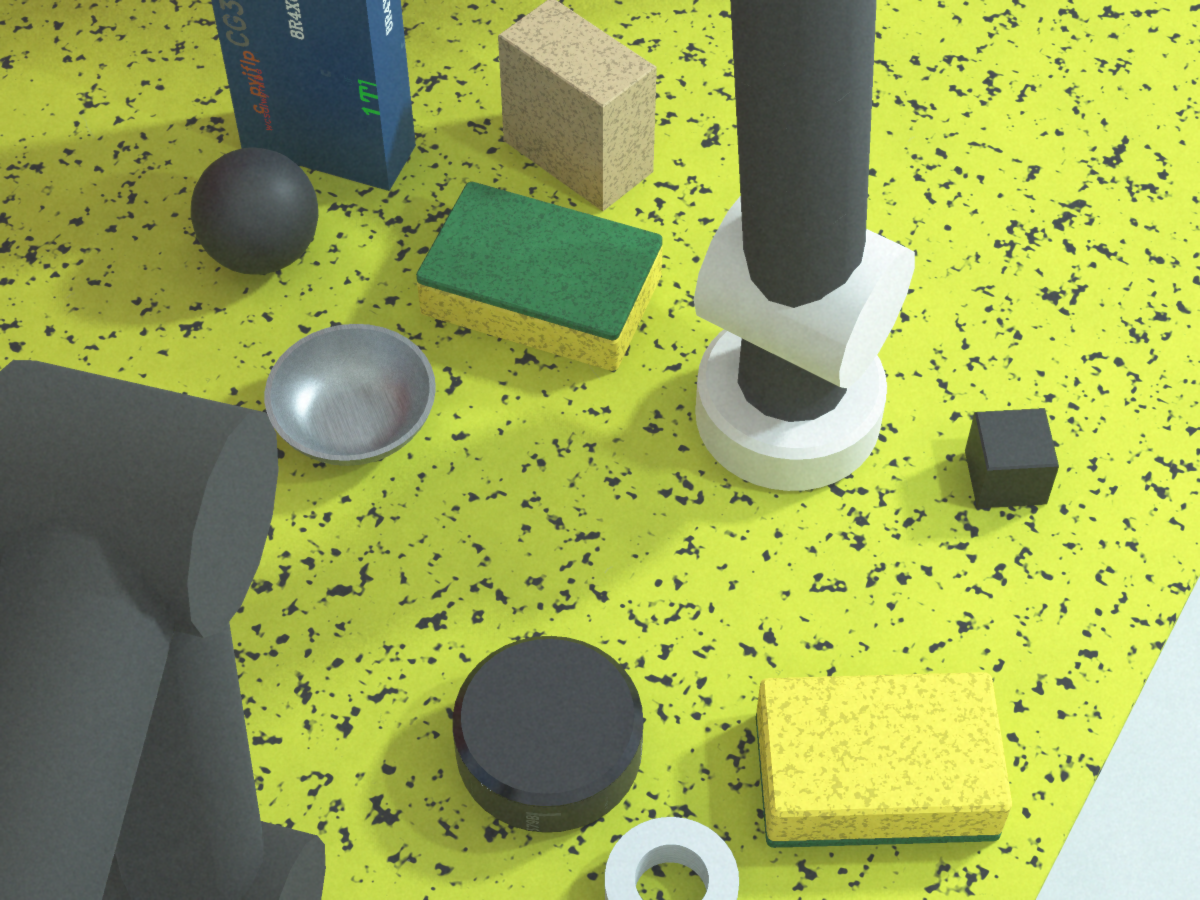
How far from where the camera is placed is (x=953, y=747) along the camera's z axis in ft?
2.958

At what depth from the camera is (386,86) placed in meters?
1.084

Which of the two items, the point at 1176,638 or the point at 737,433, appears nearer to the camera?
the point at 737,433

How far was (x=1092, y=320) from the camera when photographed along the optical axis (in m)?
1.084

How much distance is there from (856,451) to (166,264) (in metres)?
0.386

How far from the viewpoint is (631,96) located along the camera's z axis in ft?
3.534

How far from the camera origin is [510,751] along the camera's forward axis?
2.952ft

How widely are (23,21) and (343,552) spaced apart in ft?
1.411

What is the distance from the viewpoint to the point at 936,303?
1091 mm

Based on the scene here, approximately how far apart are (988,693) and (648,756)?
15.6 centimetres

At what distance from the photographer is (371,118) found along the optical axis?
3.584 feet

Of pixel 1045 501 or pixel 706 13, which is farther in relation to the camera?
pixel 706 13

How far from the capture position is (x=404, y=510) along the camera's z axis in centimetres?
101.5

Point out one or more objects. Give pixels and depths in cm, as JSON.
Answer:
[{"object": "can", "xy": [548, 733], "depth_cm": 90.5}]

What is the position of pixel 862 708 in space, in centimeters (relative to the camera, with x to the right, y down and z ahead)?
(11.7, 11.5, 91.3)

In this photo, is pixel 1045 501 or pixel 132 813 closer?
pixel 132 813

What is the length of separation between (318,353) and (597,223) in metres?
0.162

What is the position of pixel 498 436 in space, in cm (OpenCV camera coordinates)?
(-5.1, -0.7, 104.1)
